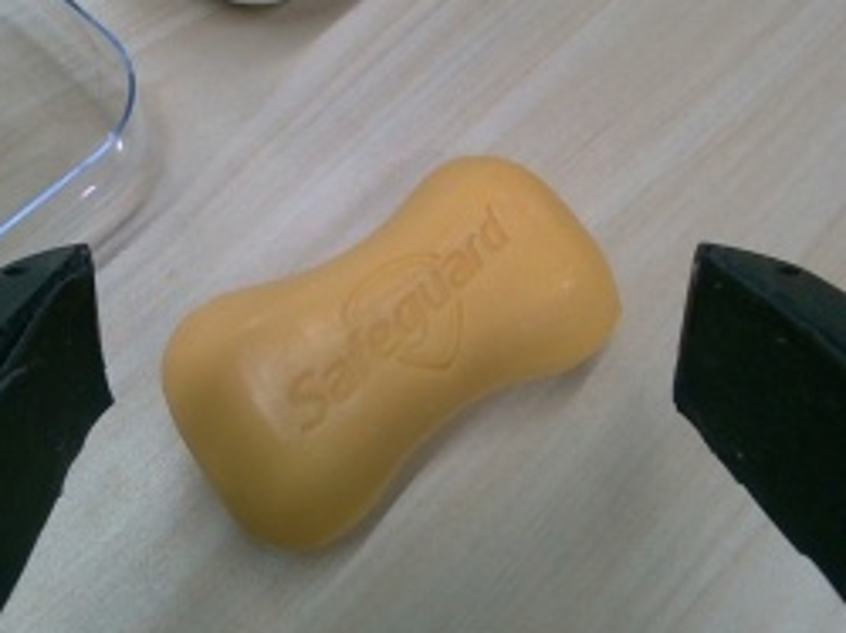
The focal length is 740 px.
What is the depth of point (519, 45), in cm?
20.0
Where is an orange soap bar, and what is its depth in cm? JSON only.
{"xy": [326, 363], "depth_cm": 13.3}
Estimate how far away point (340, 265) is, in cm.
14.7
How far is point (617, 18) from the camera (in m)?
0.205
